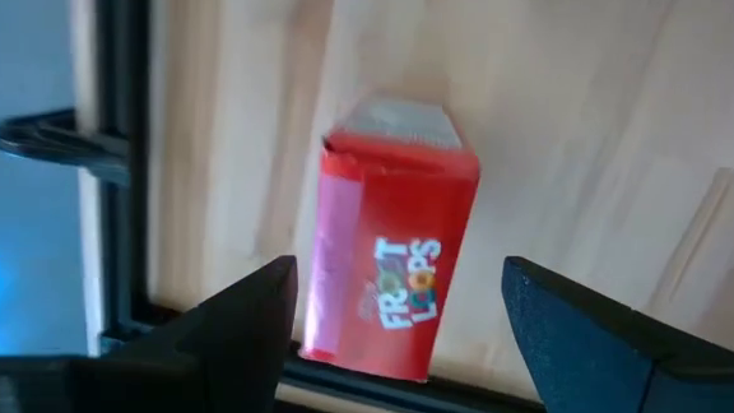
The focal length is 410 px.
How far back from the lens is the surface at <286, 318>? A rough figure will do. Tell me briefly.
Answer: Depth: 9 centimetres.
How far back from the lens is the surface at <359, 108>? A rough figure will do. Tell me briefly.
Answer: Depth: 20 centimetres.
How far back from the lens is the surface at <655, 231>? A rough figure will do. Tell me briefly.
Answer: Depth: 22 centimetres.
